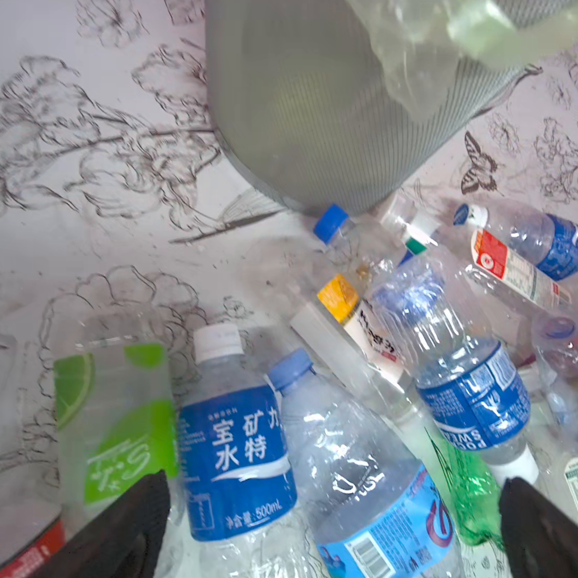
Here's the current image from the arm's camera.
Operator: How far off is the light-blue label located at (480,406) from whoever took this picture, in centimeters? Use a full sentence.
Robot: Seen from the camera, the light-blue label located at (480,406) lies at a depth of 22.2 cm.
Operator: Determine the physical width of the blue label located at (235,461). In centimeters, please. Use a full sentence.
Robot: A grasp on the blue label located at (235,461) requires a jaw opening of about 5.9 cm.
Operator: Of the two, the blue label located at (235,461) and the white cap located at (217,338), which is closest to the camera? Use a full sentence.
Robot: Looking at the blue label located at (235,461) and the white cap located at (217,338), what sits nearer the lens is the blue label.
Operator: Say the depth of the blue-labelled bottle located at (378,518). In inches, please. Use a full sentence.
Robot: From the lens, the blue-labelled bottle located at (378,518) is about 9.1 in away.
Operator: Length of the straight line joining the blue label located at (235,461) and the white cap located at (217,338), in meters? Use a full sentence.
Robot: The distance of the blue label located at (235,461) from the white cap located at (217,338) is about 0.073 m.
